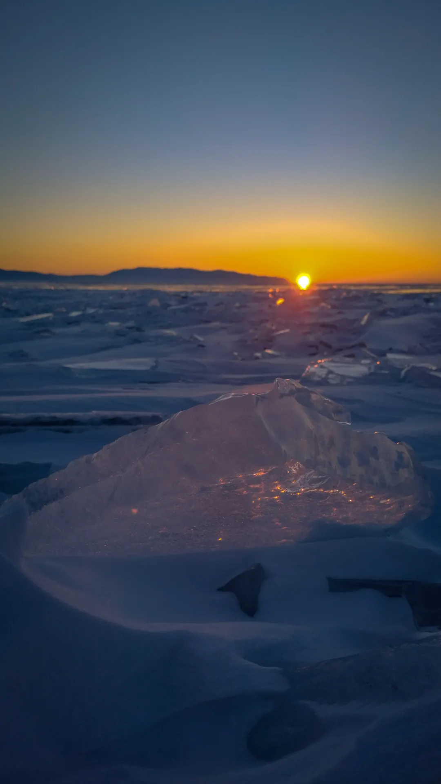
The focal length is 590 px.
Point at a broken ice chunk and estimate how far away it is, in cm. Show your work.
Pixel: (230, 482)
Opposite edges: (4, 504), (415, 460)
Size in pixels = √((415 − 4)² + (504 − 460)²) = 413 px
Physical size ≈ 60.0 cm
Distance from the camera = focal length × physical size ÷ size in pixels = 590 × 60.0 ÷ 413 = 85.7 cm
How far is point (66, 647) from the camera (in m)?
0.58
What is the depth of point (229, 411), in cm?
85.7
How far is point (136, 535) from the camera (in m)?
0.80
